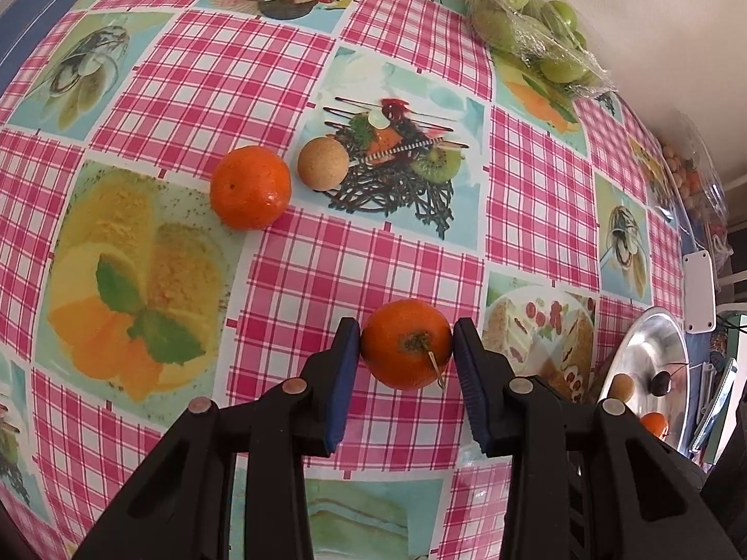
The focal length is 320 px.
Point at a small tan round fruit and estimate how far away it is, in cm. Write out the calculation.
Position in the image: (322, 159)
Edge pixels: (306, 185), (339, 143)
Apparent size = sqrt((339 - 306)**2 + (185 - 143)**2) = 53 px
Real size ~ 2.5 cm
Depth = focal length * real size / apparent size = 320 * 2.5 / 53 = 15.1 cm
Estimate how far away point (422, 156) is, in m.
0.186
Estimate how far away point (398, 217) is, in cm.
16.9
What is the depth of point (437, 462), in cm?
14.3
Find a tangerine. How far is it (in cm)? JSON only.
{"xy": [250, 190], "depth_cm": 11.5}
